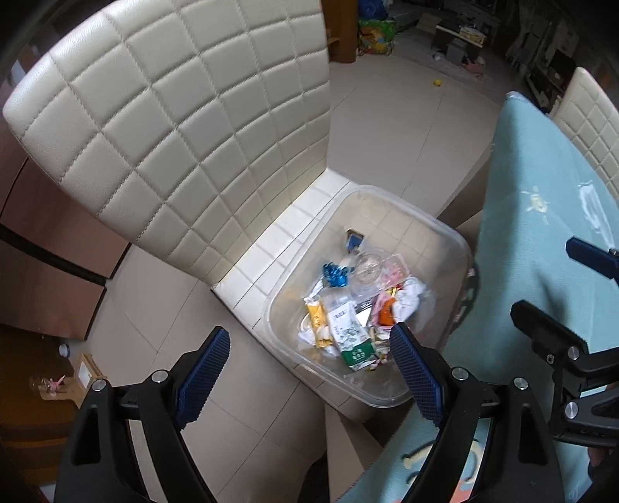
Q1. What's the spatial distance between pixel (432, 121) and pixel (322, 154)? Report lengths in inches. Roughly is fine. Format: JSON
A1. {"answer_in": 51}

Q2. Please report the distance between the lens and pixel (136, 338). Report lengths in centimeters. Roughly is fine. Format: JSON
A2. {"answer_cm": 89}

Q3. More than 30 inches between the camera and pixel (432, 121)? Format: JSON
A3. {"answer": true}

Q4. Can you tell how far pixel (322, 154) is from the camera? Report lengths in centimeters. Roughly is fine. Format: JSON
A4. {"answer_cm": 48}

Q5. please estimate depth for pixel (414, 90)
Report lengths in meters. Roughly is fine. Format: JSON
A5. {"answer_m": 1.35}

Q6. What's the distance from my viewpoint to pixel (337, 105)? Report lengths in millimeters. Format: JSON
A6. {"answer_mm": 1283}

